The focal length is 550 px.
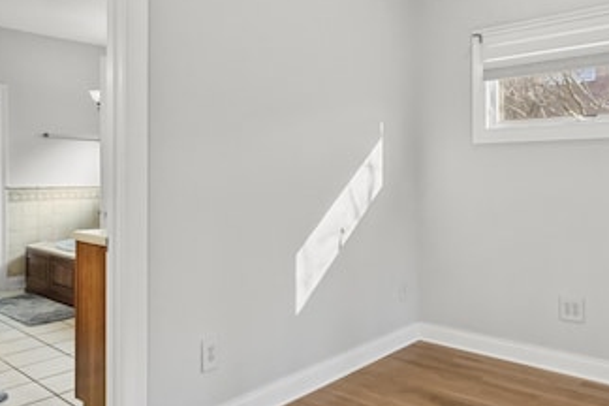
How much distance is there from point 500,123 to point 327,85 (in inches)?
45.1

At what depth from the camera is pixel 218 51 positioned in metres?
2.45

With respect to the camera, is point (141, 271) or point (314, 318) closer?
point (141, 271)

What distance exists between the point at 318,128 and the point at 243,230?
0.75 m

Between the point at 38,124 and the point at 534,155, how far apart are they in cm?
506

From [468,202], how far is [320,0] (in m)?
1.55

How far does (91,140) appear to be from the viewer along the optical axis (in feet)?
21.2

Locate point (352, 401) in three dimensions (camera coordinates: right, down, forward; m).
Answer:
(0.25, 1.01, 2.85)

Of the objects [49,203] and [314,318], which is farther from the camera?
[49,203]

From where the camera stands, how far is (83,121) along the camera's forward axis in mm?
6354

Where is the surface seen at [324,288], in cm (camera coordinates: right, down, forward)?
(12, 47, 308)

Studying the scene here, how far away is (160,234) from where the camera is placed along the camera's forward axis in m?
2.28

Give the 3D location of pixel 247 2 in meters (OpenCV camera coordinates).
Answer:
(-0.26, -0.94, 2.57)

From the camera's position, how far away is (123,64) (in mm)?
2093

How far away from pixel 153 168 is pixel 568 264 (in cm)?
230

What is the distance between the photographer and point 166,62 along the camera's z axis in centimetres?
226

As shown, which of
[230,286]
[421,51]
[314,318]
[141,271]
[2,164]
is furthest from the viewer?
[2,164]

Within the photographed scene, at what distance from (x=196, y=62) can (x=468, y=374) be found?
7.36ft

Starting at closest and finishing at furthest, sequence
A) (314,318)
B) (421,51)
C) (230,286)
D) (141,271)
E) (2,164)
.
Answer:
(141,271)
(230,286)
(314,318)
(421,51)
(2,164)

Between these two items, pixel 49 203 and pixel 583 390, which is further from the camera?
pixel 49 203

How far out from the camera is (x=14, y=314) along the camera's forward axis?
476 centimetres

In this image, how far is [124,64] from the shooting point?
209 centimetres

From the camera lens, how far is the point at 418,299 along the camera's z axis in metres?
3.78
